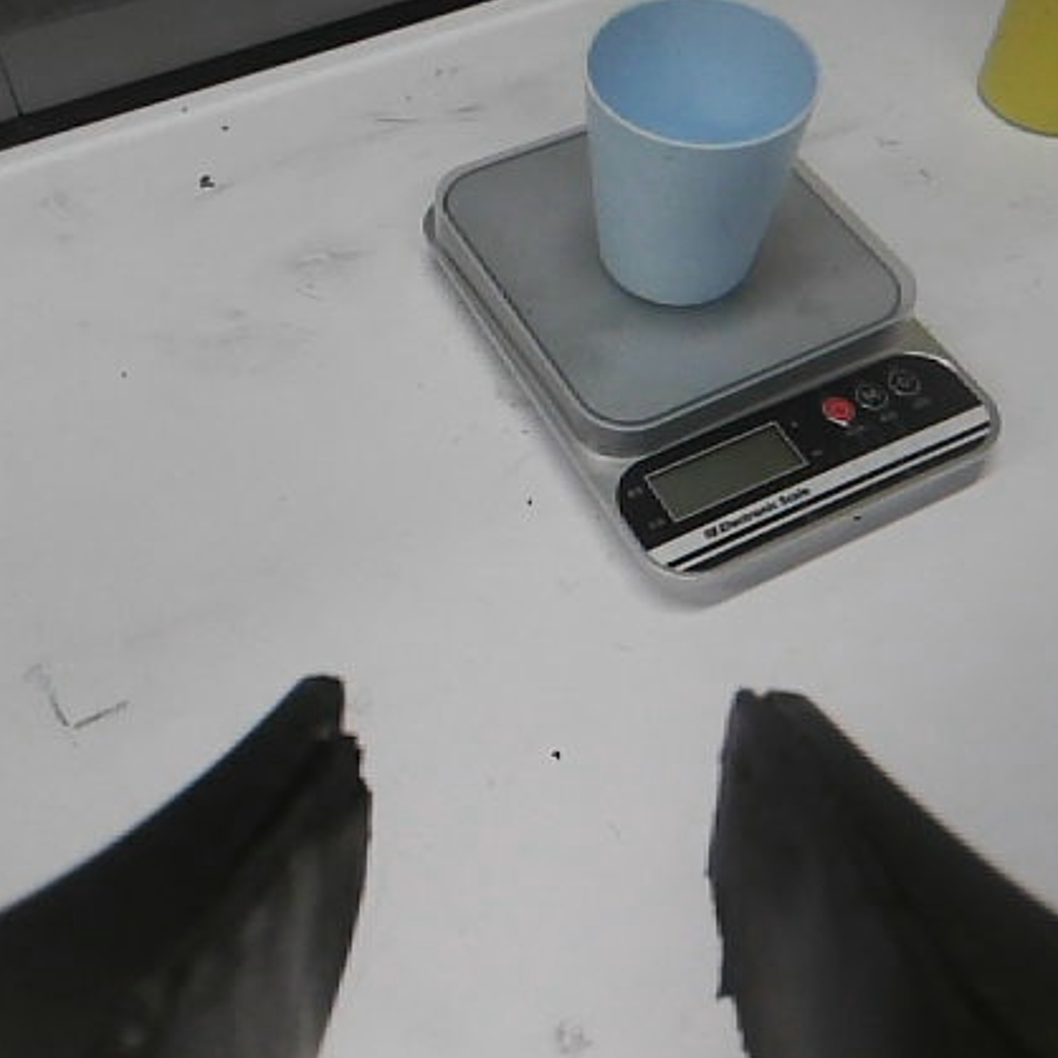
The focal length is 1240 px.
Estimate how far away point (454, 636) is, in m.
0.410
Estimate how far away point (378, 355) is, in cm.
48.2
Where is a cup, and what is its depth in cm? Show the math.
Position in the image: (702, 84)
Opposite edges: (588, 150), (796, 150)
Span in pixels = 796 − 588 = 208 px
Real span ≈ 6.7 cm
Depth = focal length × real span ÷ span in pixels = 1240 × 6.7 ÷ 208 = 39.9 cm
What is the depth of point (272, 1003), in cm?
9.0
